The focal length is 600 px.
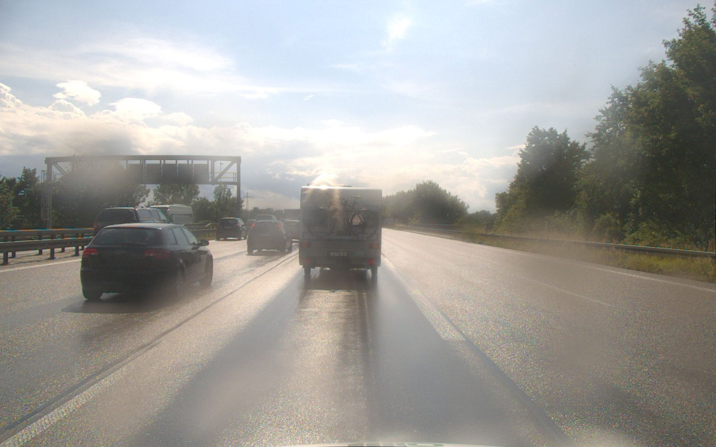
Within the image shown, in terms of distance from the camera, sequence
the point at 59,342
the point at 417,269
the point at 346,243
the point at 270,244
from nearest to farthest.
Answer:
the point at 59,342, the point at 346,243, the point at 417,269, the point at 270,244

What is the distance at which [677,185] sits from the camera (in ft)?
90.2

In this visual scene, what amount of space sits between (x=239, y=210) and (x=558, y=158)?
3431 centimetres

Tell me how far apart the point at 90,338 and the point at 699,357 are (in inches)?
294

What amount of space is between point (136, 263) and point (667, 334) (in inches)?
332

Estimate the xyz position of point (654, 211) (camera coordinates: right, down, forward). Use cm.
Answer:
(1581, -45, 3272)

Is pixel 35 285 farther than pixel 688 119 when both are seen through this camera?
No

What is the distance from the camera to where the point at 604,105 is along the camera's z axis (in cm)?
3603

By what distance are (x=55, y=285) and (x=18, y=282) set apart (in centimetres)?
143

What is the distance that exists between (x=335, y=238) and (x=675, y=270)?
11198 millimetres

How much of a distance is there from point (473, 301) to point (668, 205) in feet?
65.9

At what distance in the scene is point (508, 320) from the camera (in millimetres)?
9381

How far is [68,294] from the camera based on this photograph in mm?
11840

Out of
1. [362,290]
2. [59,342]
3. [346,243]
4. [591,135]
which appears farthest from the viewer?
[591,135]

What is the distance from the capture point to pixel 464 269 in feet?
64.1

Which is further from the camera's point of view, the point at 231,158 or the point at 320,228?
the point at 231,158

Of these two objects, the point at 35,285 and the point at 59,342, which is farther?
the point at 35,285

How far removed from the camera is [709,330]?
8.78 m

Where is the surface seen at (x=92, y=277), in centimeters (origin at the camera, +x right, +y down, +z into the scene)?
(-463, 94, 1028)

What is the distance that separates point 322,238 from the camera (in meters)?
15.1

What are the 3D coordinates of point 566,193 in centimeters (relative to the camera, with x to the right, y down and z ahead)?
(1514, -187, 4492)

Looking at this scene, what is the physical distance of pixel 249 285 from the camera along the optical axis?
14.2 meters

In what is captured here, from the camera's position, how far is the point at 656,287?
49.5 ft
